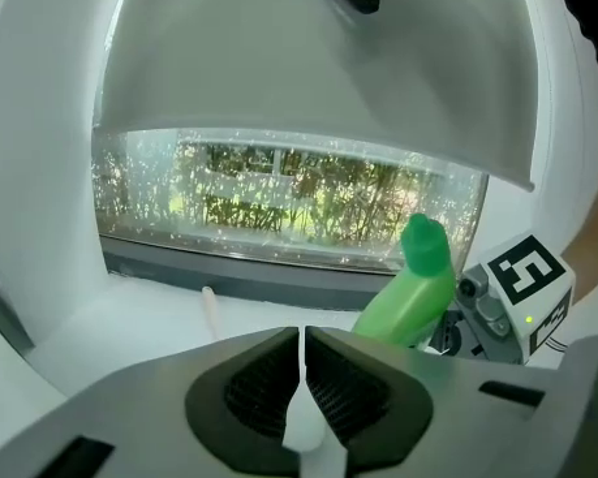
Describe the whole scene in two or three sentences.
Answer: A gripper with dark, ribbed fingers reaches over a white surface in front of a window with a partly lowered grey blind. A green squeeze bottle and a device bearing black-and-white square markers are to the right, and a thin pale stick-like object lies to the left. Greenery is visible outside through the speckled glass.
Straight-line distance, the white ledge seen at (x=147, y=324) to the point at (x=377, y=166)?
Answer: approximately 58.5 centimeters
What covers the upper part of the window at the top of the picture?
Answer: A grey roller blind
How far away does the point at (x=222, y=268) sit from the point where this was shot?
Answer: approximately 38.9 centimeters
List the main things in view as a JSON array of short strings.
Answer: ["gripper with dark ribbed fingers", "green bottle", "device with black-and-white square markers", "window", "grey roller blind", "pale stick-like object", "white surface", "plants outside"]
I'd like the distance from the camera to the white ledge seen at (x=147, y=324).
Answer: approximately 26.8 centimeters
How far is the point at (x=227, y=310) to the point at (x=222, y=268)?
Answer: approximately 8.9 centimeters
